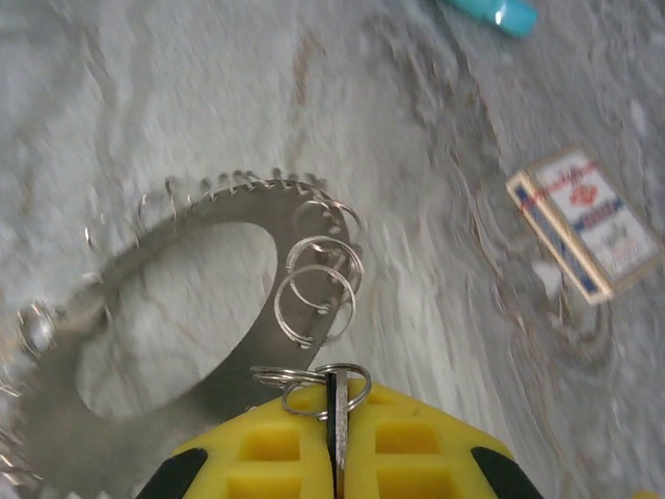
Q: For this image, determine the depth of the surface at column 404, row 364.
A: 207 millimetres
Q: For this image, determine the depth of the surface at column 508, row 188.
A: 261 millimetres
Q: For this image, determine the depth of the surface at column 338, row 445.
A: 66 millimetres
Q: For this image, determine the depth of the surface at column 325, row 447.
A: 65 millimetres
